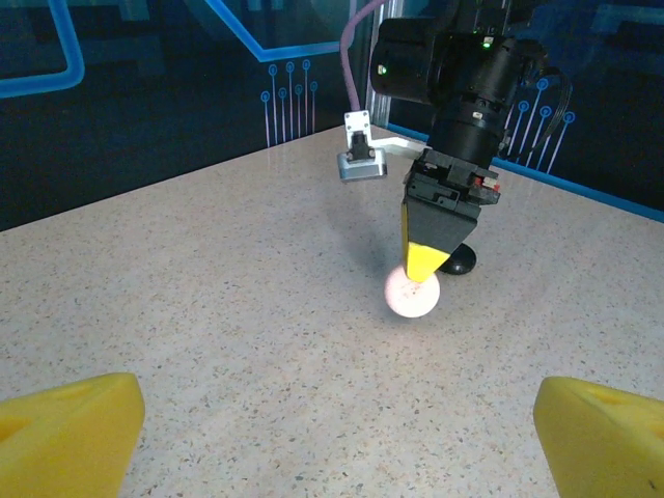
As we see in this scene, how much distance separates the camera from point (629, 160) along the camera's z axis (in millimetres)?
594

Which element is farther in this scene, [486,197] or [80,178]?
[80,178]

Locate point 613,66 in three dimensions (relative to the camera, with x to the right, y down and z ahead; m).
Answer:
(0.399, -0.257, 0.566)

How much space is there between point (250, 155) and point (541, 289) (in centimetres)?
47.9

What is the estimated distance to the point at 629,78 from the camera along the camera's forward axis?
22.03 inches

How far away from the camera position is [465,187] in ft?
1.000

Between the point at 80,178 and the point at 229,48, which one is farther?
the point at 229,48

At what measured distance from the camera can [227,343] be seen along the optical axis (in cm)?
34.5

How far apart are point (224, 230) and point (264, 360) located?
0.205 m

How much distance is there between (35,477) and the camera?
0.062 metres

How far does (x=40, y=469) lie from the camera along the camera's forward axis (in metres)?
0.062

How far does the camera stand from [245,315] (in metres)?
0.372

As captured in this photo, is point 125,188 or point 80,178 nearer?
point 80,178

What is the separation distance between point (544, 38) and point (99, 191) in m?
0.684

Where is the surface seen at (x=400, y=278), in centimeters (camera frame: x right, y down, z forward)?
(6.0, 2.6, 35.0)

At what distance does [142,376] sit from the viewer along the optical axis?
12.35 inches

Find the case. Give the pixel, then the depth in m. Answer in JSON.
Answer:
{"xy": [412, 293], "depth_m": 0.346}

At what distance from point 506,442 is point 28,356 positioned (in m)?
0.375
